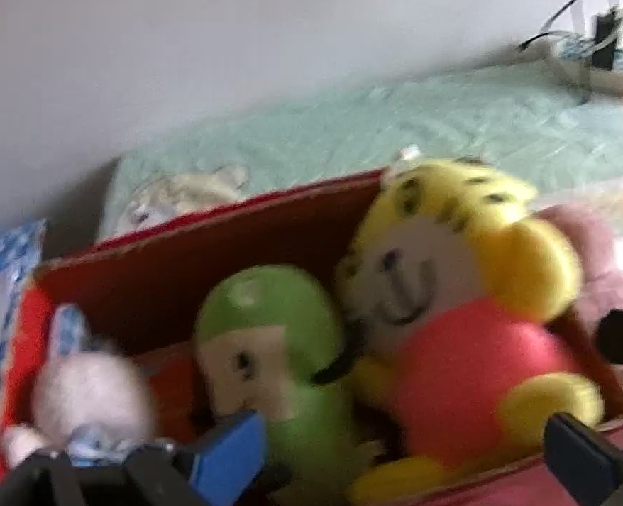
Operator: Has the green plush at (267, 358) got more than 40 cm of space between it and the camera? (yes/no)
Robot: No.
Operator: Under 40 cm from the camera, the spot at (226, 300)? (yes/no)
Robot: Yes.
Operator: What's the range from the camera to the yellow tiger plush at (451, 309)? Use cm.
Robot: Around 23.4 cm.
Operator: What depth would a depth sensor at the camera report for the white plush at (89, 394)? Use cm.
Robot: Around 24.8 cm.
